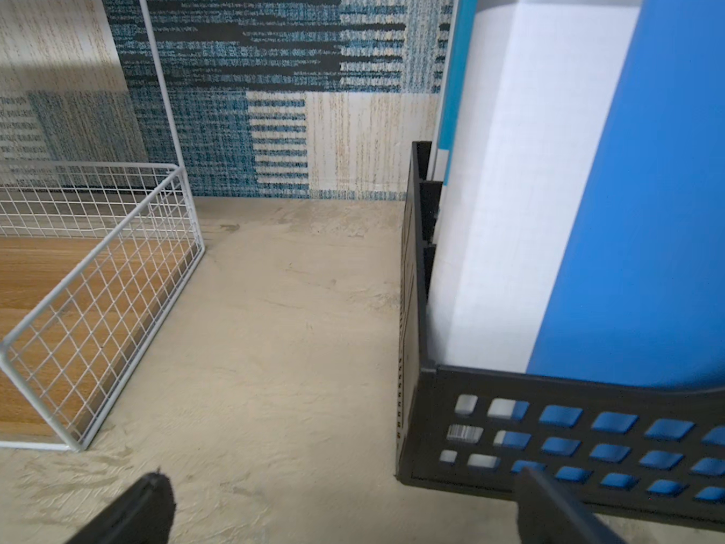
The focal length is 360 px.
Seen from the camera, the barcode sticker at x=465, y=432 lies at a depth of 171 mm.
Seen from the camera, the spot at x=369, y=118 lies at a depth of 443 mm.
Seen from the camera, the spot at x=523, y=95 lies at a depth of 127 mm.
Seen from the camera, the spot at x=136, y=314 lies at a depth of 266 mm.
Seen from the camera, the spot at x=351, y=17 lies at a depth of 390 mm.
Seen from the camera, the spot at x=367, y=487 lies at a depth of 194 mm.
